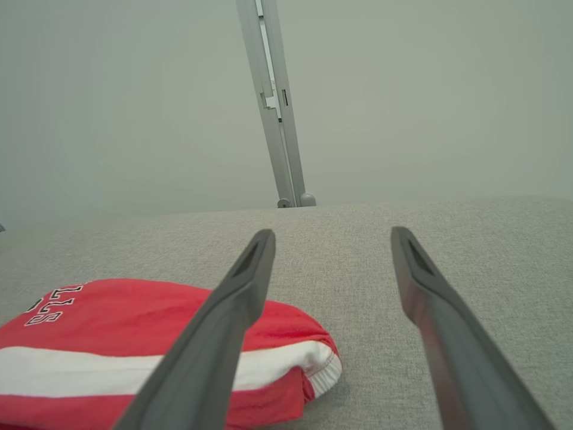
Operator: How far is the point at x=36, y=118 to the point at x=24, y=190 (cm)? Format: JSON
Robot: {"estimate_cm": 26.0}
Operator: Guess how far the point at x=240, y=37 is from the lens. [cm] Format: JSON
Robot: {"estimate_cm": 62.2}
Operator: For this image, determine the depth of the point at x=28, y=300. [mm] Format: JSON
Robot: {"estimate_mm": 348}
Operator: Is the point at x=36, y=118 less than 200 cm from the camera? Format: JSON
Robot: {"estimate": true}
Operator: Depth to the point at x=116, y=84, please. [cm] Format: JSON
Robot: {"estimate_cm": 72.7}
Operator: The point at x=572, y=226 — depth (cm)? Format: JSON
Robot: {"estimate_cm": 29.5}
